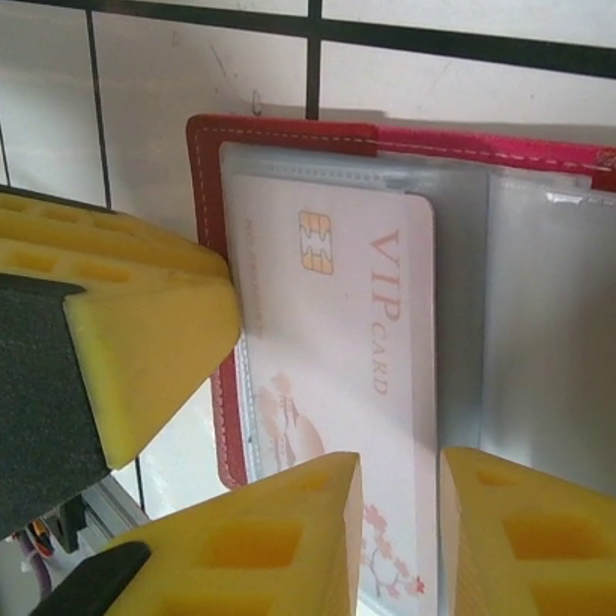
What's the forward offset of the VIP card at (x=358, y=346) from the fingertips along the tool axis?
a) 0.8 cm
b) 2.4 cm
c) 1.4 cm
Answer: b
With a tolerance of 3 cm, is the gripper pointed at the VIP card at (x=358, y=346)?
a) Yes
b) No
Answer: a
